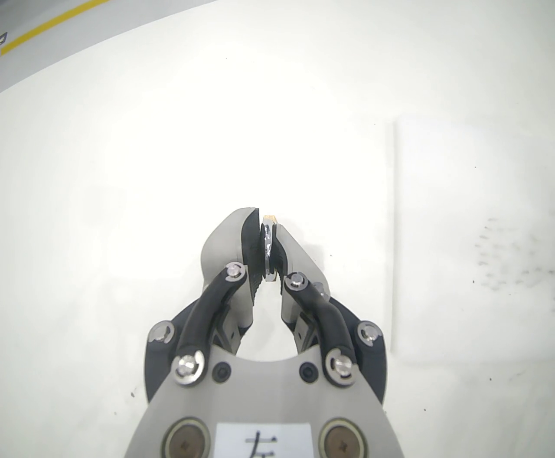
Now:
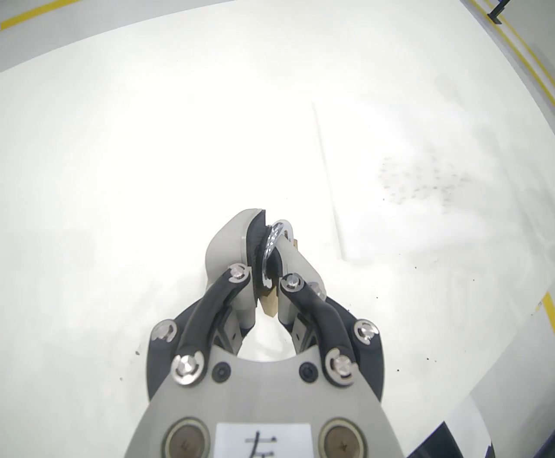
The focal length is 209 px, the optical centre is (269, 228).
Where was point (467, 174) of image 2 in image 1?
out of view
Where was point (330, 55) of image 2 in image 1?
[432, 57]
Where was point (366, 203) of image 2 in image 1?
[446, 281]
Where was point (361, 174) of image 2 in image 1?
[448, 238]
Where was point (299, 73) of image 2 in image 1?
[383, 80]
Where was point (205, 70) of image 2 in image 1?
[257, 74]
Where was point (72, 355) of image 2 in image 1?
[78, 378]
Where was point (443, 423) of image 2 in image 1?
out of view
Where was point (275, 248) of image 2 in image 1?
moved
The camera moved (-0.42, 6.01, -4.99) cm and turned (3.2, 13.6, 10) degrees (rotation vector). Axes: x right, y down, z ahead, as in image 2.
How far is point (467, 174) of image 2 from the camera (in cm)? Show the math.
In image 1: out of view, so can't triangulate
Estimated depth ≈ 27.2 cm
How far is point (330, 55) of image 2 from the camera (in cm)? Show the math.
In image 1: (432, 57)
Lens distortion: too large to triangulate
Estimated depth ≈ 27.0 cm
